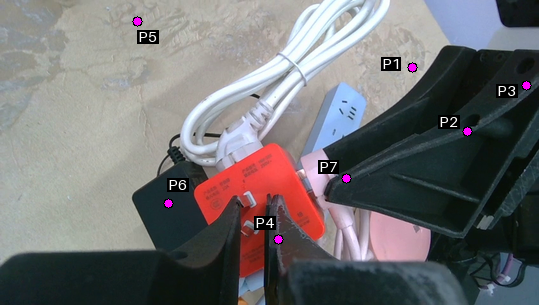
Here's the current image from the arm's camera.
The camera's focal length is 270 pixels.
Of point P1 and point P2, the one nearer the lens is point P2.
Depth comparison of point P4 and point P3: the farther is point P3.
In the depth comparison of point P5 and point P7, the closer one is point P7.
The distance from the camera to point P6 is 173 mm.
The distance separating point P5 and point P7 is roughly 244 mm.
